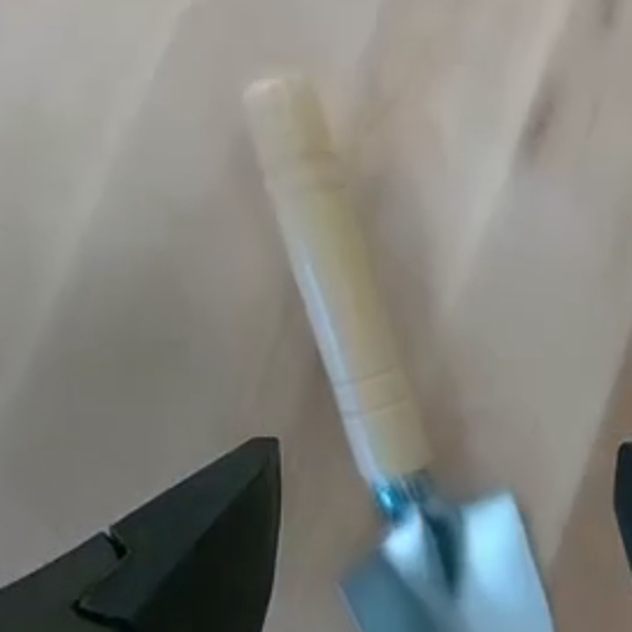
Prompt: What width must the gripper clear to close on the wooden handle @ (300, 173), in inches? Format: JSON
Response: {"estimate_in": 0.6}

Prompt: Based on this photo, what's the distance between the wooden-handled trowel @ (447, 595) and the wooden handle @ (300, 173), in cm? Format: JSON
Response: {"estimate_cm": 10.3}

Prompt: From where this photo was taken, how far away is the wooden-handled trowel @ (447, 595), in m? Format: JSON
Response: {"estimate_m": 0.178}

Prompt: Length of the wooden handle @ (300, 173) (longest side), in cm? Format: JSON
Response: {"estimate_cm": 9.2}

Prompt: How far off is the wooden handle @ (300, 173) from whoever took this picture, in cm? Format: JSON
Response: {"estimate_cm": 16.4}

